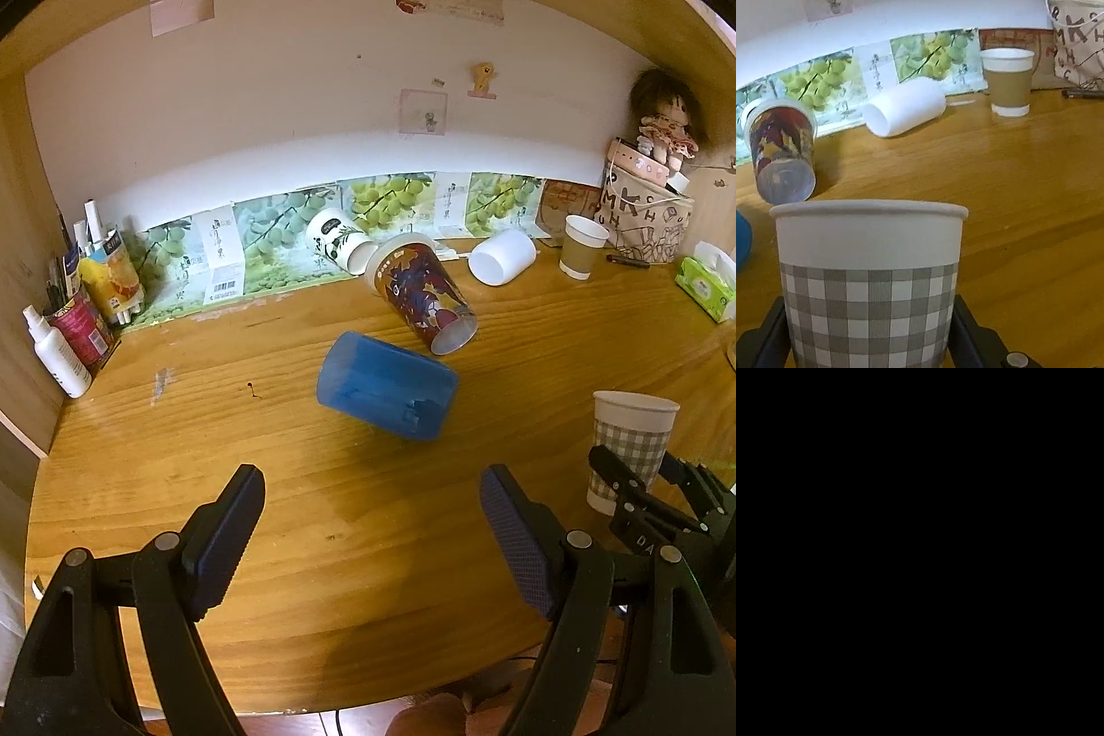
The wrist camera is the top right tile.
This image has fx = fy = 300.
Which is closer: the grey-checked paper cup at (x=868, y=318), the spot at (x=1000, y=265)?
That would be the grey-checked paper cup at (x=868, y=318).
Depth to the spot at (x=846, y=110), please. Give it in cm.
Depth: 50.4 cm.
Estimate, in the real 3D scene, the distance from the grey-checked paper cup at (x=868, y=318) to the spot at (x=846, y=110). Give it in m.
Roughly 0.475 m.
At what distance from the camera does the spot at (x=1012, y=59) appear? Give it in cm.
I'd estimate 33.7 cm.
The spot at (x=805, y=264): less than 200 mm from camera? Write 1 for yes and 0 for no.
1
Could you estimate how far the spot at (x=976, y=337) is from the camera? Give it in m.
About 0.085 m.
